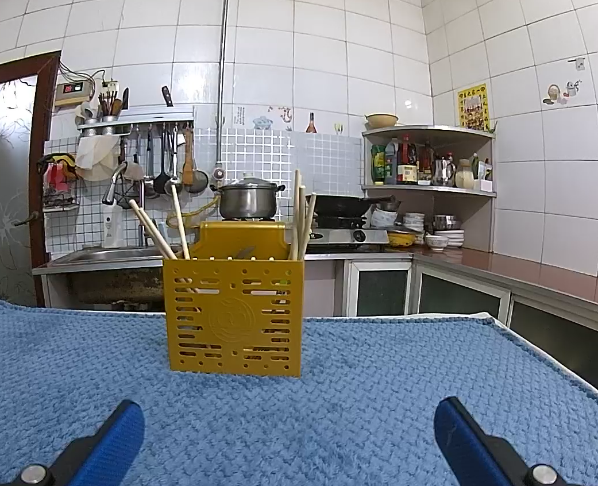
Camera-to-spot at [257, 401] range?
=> around 31.4 cm
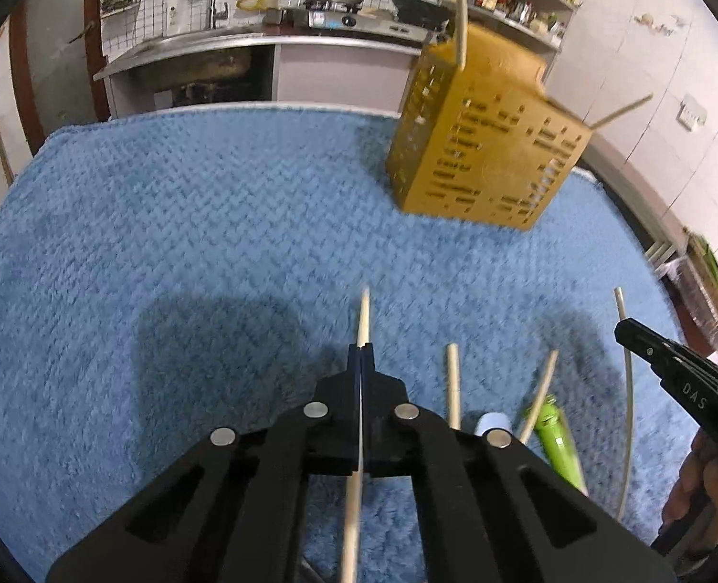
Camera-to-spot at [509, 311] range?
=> around 20.5 cm
